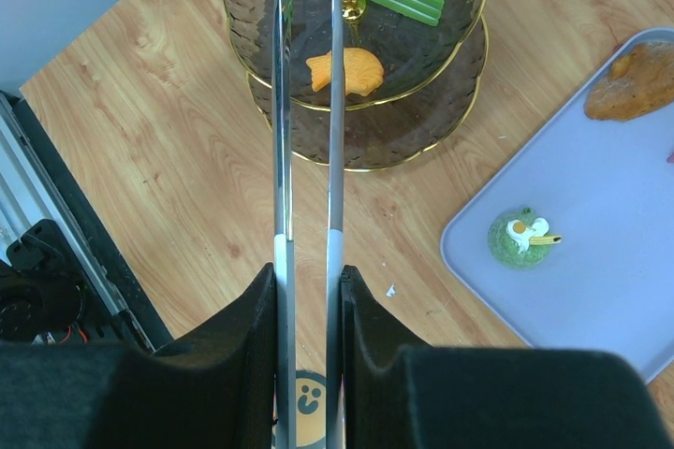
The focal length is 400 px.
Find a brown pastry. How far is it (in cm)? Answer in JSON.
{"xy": [652, 75], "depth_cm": 36.1}
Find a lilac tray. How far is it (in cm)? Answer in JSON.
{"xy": [624, 294], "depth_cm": 36.9}
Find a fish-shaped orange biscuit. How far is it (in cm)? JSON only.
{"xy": [362, 65], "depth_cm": 29.7}
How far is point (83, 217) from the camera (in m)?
0.494
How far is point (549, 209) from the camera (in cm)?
38.7
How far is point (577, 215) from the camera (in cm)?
38.2
